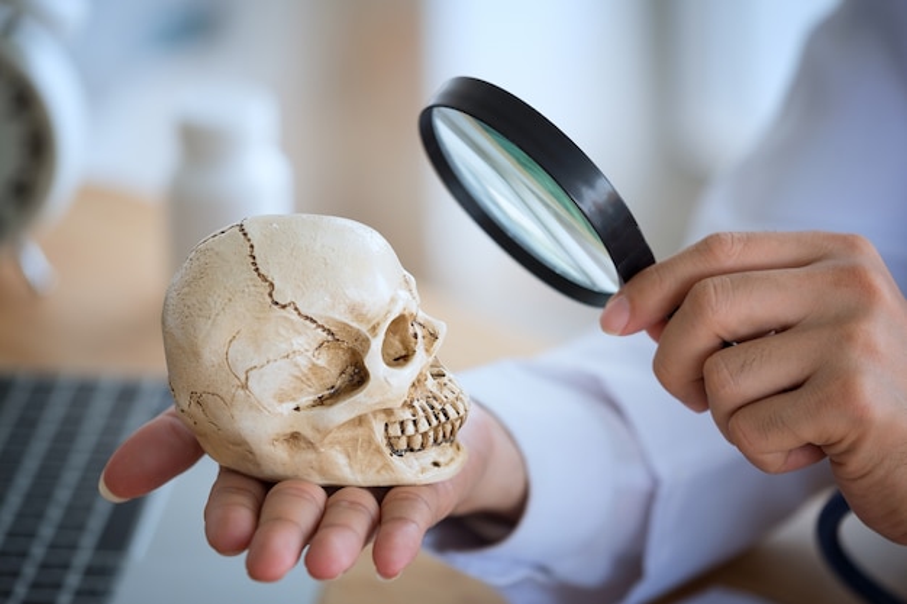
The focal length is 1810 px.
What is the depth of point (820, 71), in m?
0.721
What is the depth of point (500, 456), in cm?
60.2
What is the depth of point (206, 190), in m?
0.815
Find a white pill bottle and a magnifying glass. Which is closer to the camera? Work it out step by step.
White pill bottle: at (226, 165), depth ≈ 82.2 cm
Magnifying glass: at (532, 190), depth ≈ 52.2 cm
Comparison: 52.2 < 82.2
Closer to the camera: magnifying glass
